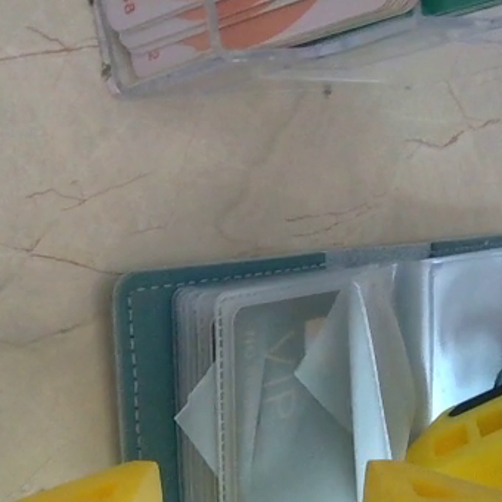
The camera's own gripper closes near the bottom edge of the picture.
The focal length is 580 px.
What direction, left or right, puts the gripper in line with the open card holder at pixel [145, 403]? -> Left.
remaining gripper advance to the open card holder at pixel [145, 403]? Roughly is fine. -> 3 centimetres.
